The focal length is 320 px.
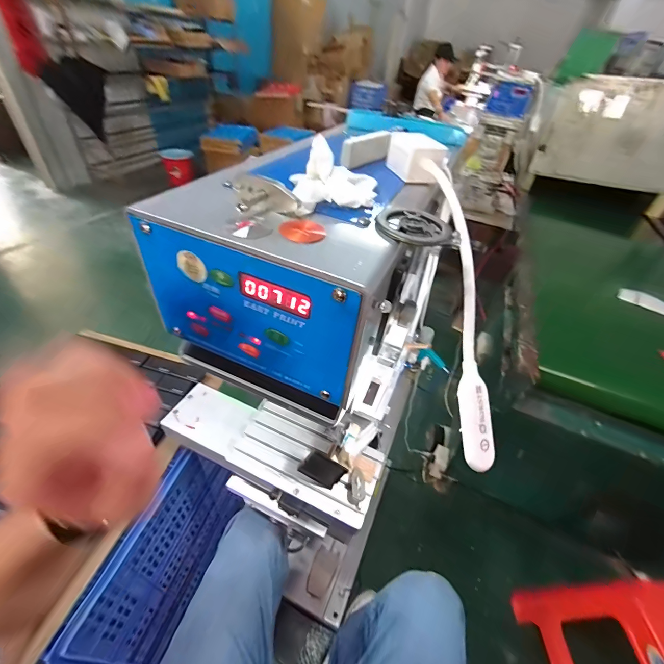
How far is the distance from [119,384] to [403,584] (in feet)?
2.013

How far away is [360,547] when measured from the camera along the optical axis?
3.438ft

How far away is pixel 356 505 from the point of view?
492 mm

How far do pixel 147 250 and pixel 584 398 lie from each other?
4.261 feet

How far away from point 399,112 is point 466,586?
1.393 m

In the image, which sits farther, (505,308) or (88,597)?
(505,308)

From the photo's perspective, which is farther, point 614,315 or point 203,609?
point 614,315

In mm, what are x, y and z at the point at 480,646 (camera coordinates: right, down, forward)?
(476, 1007, 1030)

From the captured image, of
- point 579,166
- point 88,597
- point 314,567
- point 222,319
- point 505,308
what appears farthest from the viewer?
point 579,166

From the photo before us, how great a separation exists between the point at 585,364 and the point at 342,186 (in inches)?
48.25

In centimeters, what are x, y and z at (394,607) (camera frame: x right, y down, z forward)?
(10.6, 46.5, 54.3)

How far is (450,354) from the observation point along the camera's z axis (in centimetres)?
212.6

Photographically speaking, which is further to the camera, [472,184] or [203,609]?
[472,184]

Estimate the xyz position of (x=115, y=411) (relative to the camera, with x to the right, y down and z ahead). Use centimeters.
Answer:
(-11.8, 4.3, 17.5)

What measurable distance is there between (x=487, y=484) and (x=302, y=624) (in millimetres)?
768

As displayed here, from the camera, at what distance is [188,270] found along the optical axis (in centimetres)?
23.5

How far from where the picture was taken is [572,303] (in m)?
1.207

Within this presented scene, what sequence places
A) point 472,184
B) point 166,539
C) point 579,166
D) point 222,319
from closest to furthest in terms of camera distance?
point 222,319 → point 166,539 → point 472,184 → point 579,166

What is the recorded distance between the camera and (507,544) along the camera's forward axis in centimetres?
110.8

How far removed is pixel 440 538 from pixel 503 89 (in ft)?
6.107

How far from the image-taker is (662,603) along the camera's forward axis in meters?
0.807

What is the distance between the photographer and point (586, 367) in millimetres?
1104

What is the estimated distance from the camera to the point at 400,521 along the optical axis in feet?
4.129
